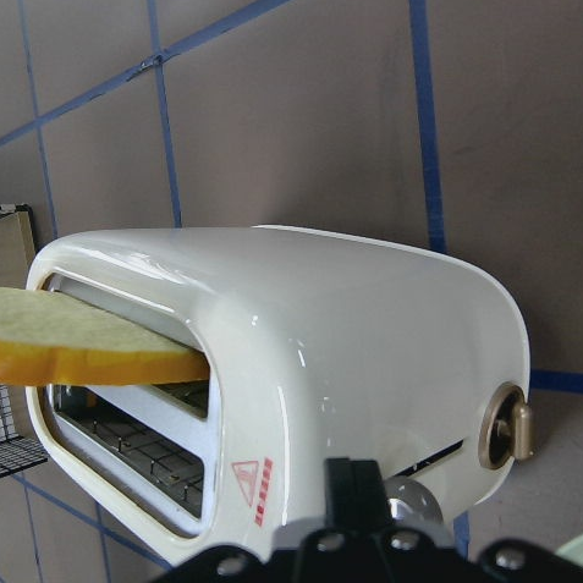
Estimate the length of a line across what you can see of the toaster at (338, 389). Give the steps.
Actual size ~ 25.5 cm
Edges: (27, 401), (527, 383)
Apparent size = sqrt((527 - 27)**2 + (401 - 383)**2) = 500 px
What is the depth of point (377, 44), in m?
0.32
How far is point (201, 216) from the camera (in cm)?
45.6
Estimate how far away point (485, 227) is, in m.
0.29
